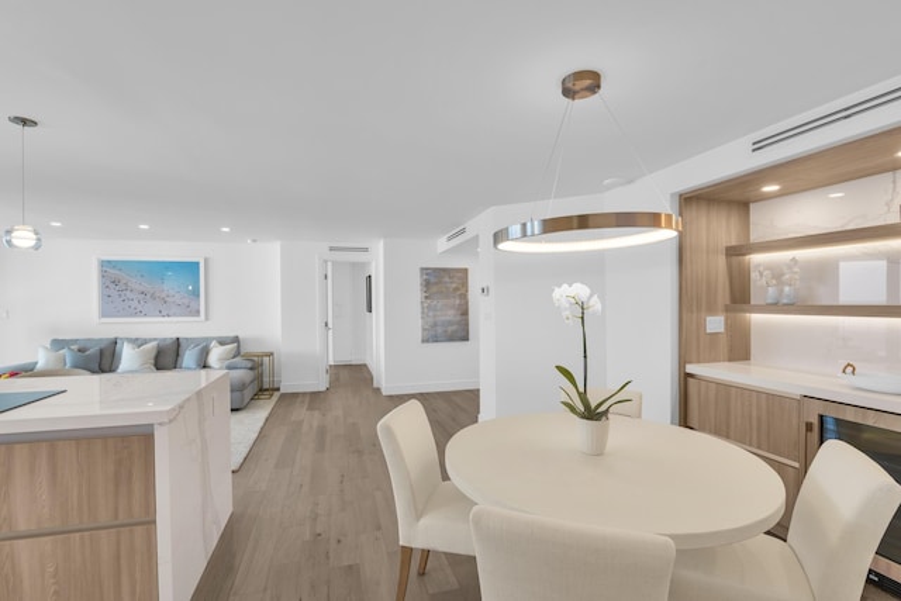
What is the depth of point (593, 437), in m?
1.651
